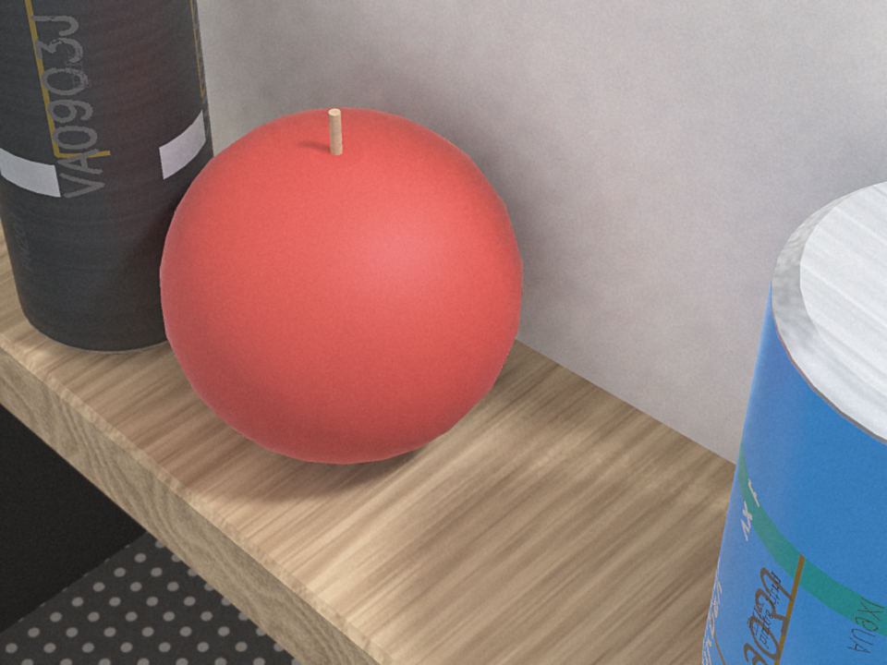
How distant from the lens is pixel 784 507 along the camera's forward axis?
0.909ft

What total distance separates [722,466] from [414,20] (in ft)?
0.41

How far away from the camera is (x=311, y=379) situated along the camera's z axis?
0.34m

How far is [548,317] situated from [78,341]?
0.12 m

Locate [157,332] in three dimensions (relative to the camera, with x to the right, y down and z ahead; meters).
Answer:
(-0.070, 0.000, 0.407)

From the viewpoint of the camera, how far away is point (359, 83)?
15.98 inches

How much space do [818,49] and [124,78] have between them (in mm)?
147

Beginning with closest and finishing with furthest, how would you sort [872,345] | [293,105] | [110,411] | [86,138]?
[872,345] → [86,138] → [110,411] → [293,105]

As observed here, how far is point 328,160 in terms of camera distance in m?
0.35

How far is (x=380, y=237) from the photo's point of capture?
339mm

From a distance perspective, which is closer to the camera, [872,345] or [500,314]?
[872,345]

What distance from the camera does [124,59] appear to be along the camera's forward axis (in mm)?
354

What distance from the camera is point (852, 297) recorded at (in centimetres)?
26.6

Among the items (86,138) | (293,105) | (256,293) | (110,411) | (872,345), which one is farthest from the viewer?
(293,105)

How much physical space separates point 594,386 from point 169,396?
0.10 m

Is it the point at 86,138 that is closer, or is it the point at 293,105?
the point at 86,138

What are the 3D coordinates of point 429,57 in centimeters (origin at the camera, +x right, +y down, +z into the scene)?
(-0.3, -6.4, 38.4)

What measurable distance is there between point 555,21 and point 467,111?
0.136 ft

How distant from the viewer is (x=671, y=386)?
389mm

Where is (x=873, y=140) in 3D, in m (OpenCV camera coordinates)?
(0.081, -0.036, 0.312)

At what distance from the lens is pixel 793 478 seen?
0.891 ft

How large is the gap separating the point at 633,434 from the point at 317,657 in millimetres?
91

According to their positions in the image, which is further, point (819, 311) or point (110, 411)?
point (110, 411)
